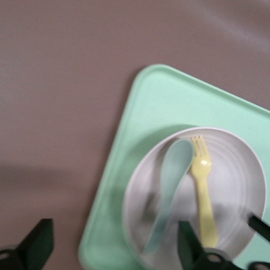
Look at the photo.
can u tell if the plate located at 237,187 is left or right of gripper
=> right
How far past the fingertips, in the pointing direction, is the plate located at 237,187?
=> 14.1 cm
